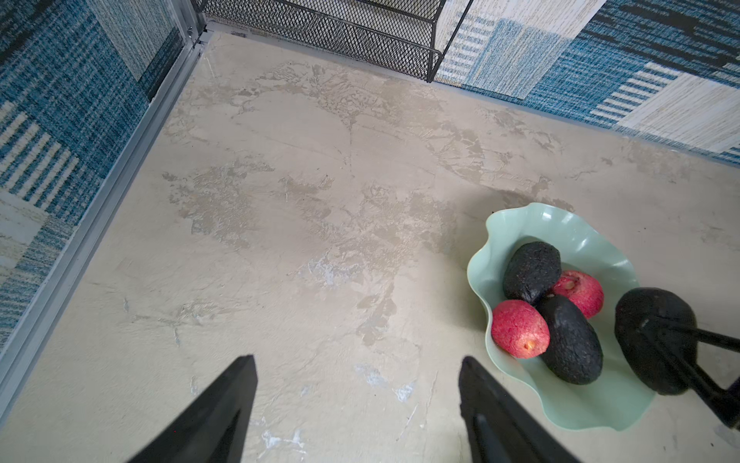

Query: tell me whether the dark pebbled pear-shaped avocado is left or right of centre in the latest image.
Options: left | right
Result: right
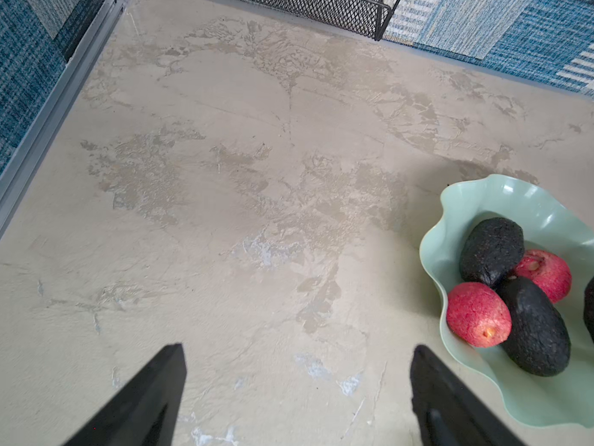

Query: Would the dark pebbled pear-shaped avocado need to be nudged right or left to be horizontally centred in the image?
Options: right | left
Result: left
